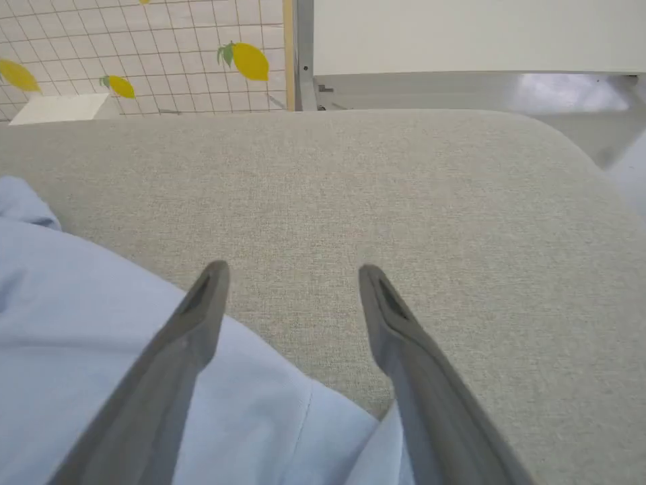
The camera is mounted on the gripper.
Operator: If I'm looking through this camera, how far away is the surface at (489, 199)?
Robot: 28.8 centimeters.
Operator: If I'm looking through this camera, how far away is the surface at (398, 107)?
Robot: 109.0 centimeters.
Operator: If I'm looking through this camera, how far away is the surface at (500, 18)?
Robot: 90.5 centimeters.
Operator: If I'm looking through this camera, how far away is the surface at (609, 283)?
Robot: 24.4 centimeters.
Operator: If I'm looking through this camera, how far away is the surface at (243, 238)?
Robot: 23.9 centimeters.
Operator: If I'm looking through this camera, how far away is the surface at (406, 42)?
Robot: 93.2 centimeters.
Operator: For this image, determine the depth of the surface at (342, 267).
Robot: 22.9 centimeters.
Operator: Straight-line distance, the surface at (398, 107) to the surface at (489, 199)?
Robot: 89.9 centimeters.
